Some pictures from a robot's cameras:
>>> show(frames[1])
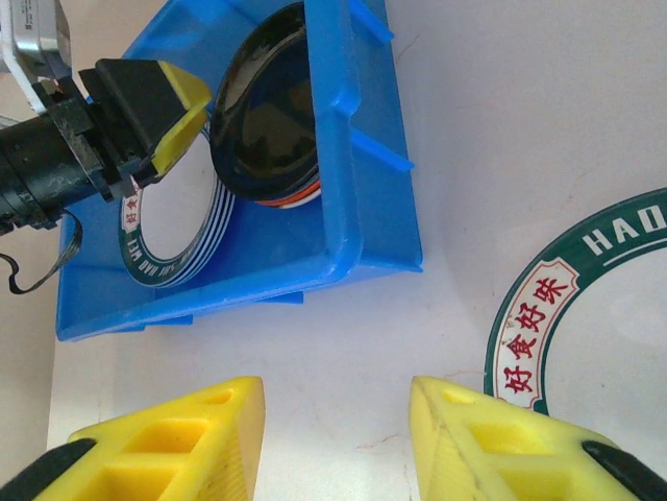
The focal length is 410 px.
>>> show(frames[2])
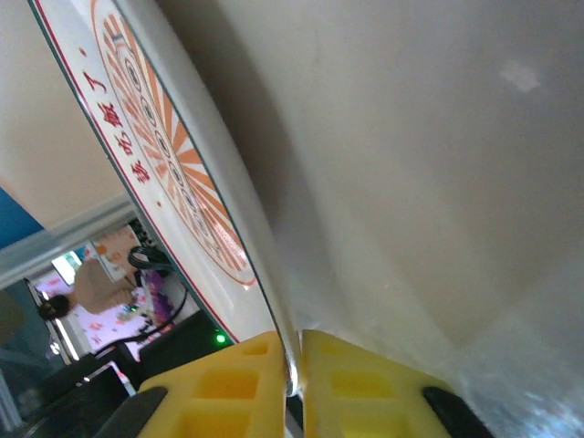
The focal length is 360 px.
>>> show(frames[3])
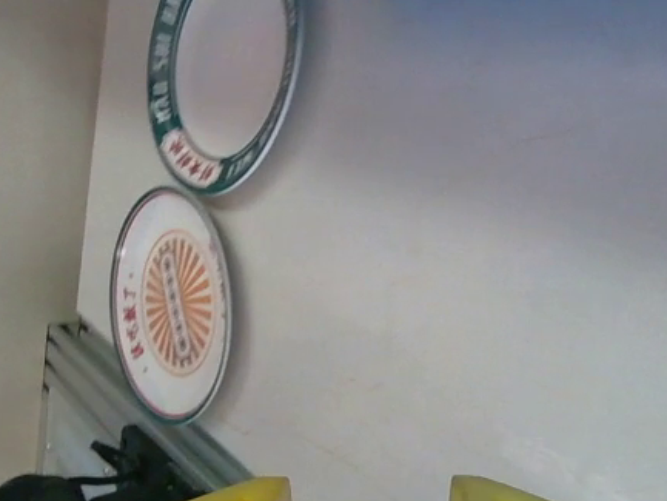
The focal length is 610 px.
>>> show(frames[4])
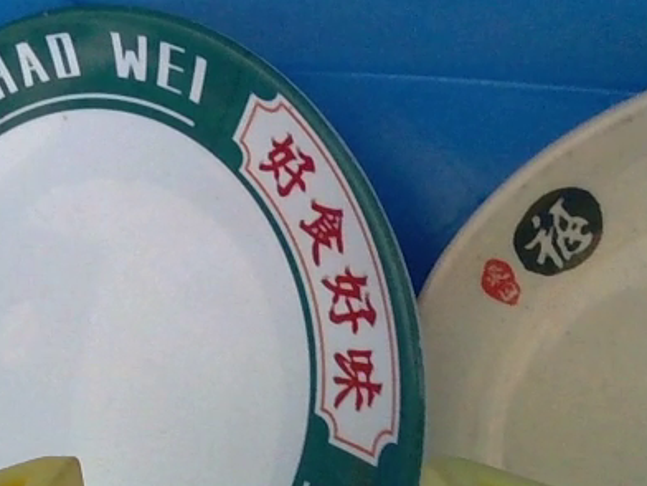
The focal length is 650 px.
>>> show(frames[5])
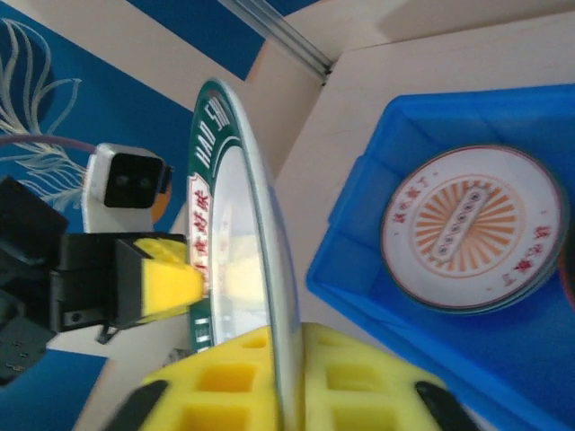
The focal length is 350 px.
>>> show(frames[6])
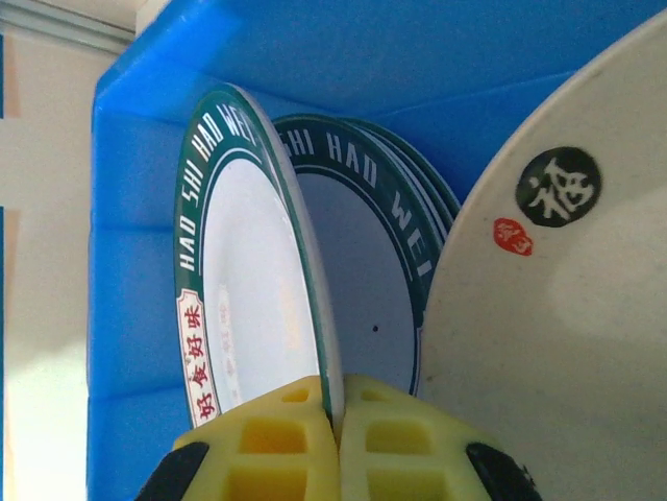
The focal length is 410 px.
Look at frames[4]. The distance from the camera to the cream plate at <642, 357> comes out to 141 mm.
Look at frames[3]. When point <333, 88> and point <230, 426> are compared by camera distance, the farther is point <230, 426>.
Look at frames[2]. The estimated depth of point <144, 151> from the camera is 170 mm.
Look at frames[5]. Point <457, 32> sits 496 mm from the camera.
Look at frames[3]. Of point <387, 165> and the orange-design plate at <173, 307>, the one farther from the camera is the orange-design plate at <173, 307>.
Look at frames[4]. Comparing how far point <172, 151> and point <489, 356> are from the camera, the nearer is point <489, 356>.
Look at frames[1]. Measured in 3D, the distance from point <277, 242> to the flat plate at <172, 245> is 119 mm.
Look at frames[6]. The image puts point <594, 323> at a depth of 93 mm.
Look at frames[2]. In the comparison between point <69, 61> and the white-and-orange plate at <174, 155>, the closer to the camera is the white-and-orange plate at <174, 155>.
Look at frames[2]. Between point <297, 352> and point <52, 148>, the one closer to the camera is point <297, 352>.
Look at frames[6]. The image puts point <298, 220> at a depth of 81 mm.
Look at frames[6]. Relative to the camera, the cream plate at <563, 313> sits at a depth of 95 mm.
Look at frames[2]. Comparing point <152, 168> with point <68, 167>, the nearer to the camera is point <152, 168>.
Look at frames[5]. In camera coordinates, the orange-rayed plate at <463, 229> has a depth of 355 mm.
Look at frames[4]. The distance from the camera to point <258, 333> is 158 mm.
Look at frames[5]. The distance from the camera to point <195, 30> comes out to 656 mm.
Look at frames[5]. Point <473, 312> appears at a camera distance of 309 mm.
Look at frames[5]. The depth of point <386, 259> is 400 mm.
